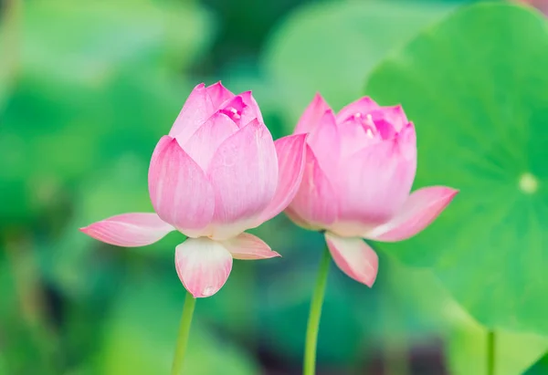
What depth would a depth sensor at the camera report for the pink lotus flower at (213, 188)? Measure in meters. 0.819 m
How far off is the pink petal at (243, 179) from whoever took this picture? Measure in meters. 0.815 m
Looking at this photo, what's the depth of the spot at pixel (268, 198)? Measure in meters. 0.834 m
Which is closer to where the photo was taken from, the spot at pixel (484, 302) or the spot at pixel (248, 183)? the spot at pixel (248, 183)
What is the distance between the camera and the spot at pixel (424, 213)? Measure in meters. 0.894 m
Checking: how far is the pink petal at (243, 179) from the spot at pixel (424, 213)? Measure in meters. 0.163 m
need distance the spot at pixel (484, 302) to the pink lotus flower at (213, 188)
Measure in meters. 0.355 m
